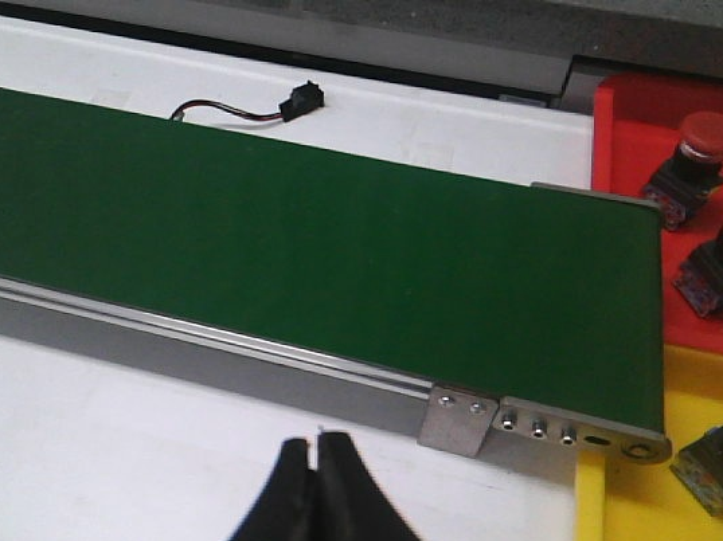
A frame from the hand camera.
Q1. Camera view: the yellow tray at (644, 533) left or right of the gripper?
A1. right

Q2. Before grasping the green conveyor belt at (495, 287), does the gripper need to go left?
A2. no

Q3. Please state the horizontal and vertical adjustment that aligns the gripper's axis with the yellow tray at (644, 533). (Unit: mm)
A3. right 173; down 166

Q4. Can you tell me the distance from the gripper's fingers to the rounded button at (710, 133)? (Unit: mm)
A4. 418

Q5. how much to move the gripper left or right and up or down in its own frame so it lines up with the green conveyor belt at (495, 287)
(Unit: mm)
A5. right 97; down 47

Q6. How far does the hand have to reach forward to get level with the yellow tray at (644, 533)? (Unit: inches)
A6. 7.6

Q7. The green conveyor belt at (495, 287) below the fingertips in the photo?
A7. no

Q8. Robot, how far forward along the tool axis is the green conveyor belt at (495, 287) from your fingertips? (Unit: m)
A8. 0.248

